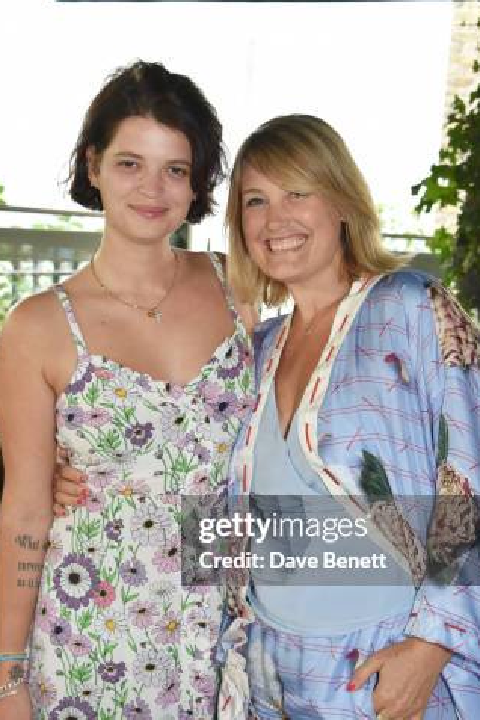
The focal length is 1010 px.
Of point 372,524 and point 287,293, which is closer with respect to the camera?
point 372,524

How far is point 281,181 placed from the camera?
1.66 m

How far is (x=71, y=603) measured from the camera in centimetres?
160

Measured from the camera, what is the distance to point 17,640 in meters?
1.63

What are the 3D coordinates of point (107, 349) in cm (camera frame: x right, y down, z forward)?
(-21, -2, 163)

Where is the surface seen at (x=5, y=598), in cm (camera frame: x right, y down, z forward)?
(-38, 39, 163)

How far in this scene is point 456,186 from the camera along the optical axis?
3.77 meters

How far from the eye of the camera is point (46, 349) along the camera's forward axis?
5.22 ft

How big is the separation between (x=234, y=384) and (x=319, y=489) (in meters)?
0.26

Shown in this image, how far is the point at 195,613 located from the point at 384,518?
0.35 metres

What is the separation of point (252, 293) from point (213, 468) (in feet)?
1.19

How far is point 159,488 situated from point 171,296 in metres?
0.35

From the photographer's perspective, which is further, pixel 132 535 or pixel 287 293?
pixel 287 293

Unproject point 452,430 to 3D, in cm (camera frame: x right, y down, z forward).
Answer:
(31, 10, 149)

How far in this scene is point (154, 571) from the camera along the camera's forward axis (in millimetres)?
1604

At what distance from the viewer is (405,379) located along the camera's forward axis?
5.01ft

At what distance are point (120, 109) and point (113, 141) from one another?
51 millimetres

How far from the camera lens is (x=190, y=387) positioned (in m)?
1.64

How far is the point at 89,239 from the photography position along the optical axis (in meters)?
4.83

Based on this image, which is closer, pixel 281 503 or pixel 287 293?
pixel 281 503

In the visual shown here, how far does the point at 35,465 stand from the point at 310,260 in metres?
0.56
